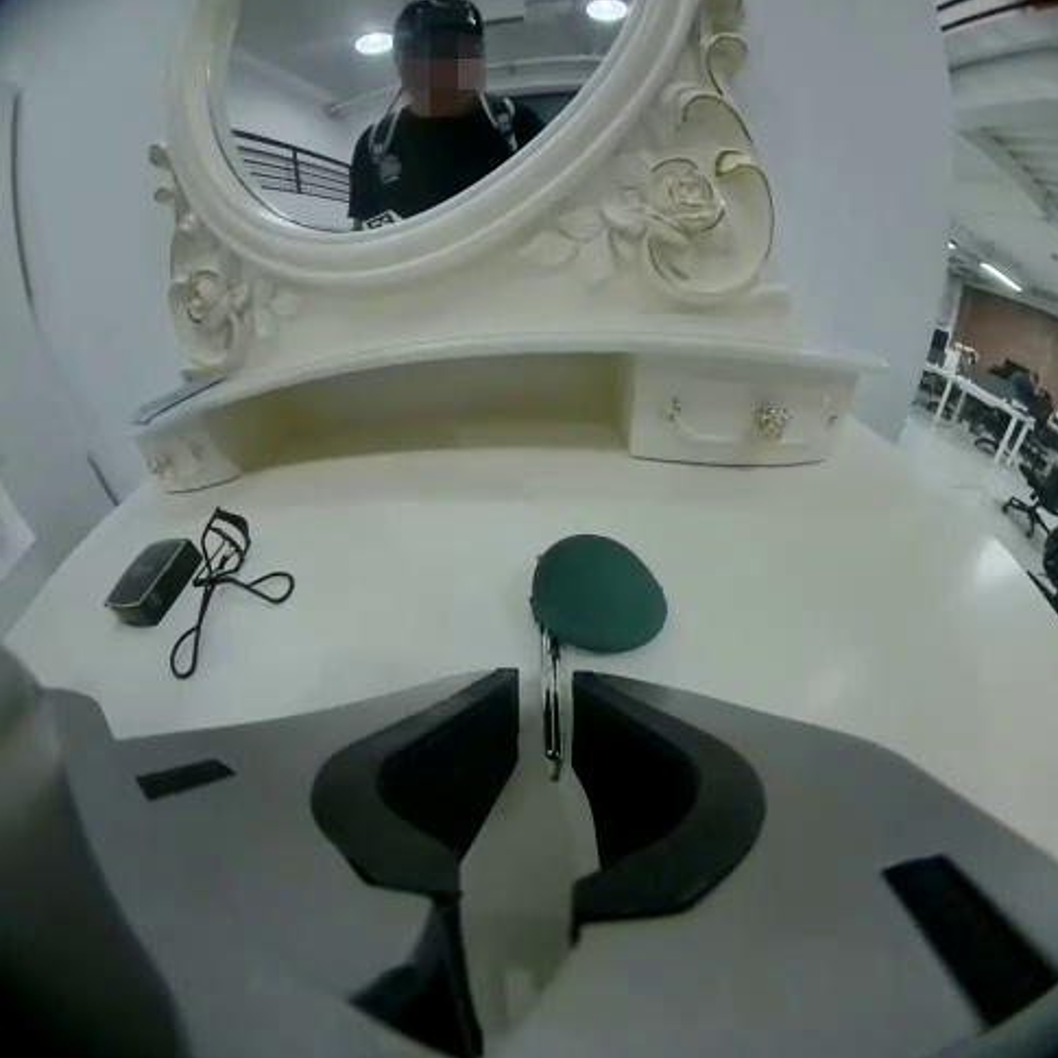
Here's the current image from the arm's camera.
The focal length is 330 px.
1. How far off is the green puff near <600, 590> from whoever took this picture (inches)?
Around 4.9 in.
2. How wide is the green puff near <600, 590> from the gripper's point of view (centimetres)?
Around 5.3 cm.
